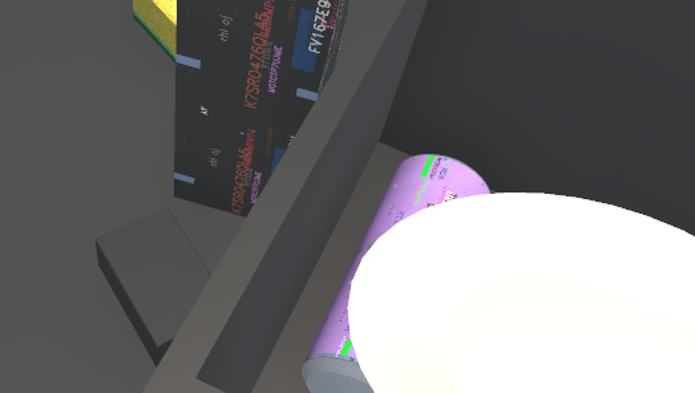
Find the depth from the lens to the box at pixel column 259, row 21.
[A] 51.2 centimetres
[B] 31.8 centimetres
[B]

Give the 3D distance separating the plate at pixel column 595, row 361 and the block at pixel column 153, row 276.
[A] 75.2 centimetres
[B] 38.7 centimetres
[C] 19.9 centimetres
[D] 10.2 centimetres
[C]

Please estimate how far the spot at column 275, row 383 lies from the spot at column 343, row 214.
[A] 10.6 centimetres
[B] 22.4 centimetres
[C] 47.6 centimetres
[A]

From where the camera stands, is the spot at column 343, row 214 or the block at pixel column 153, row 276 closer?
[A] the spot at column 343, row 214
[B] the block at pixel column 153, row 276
[B]

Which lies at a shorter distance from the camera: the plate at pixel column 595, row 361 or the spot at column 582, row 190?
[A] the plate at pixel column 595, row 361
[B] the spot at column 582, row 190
[A]

